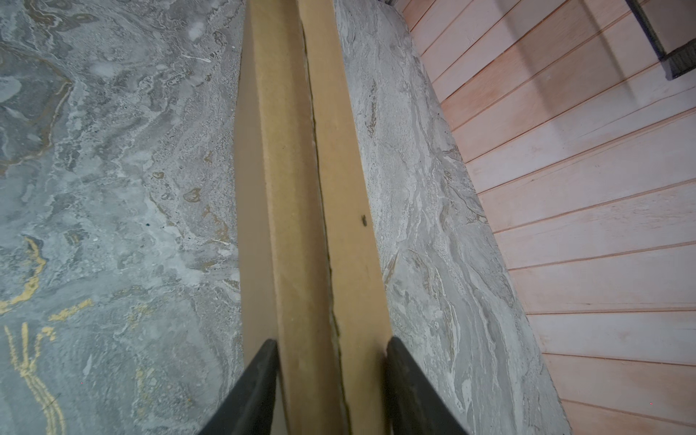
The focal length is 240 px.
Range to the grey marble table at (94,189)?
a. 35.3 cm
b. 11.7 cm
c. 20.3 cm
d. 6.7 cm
c
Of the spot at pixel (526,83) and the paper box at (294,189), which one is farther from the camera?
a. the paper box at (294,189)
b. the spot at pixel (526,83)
b
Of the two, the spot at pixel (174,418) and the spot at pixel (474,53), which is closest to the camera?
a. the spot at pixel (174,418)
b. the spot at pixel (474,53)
a
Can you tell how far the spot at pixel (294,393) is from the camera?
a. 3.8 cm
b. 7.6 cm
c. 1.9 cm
b
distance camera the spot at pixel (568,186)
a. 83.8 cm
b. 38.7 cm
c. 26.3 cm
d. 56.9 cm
b
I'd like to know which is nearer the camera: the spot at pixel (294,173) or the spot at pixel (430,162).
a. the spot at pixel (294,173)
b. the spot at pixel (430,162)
a
